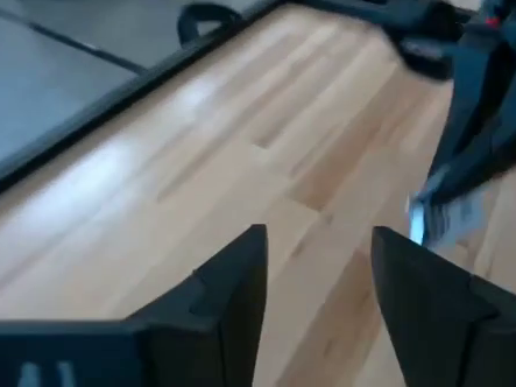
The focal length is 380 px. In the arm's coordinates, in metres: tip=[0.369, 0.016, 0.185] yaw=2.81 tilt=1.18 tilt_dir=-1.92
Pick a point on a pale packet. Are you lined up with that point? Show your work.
Pale packet: at (445, 215)
Spot straight below the gripper: below the picture
Error right in the picture ≈ 0.070 m
Error up in the picture ≈ 0.061 m
Picture right, in the arm's axes = (cos(yaw), sin(yaw)) = (cos(2.81), sin(2.81)) = (-0.946, 0.326)
Picture up, in the arm's axes = (-sin(yaw), cos(yaw)) = (-0.326, -0.946)
Move = error right · picture right + error up · picture up = 0.070 · (-0.946, 0.326) + 0.061 · (-0.326, -0.946) = (-0.086, -0.035) m
Target = tip + move = (0.369, 0.016) + (-0.086, -0.035) = (0.283, -0.019) m
Distance to move = √((-0.086)² + (-0.035)²) = 0.093 m
Lined up (within 0.02 m)? 0.093 ≥ 0.02, so no
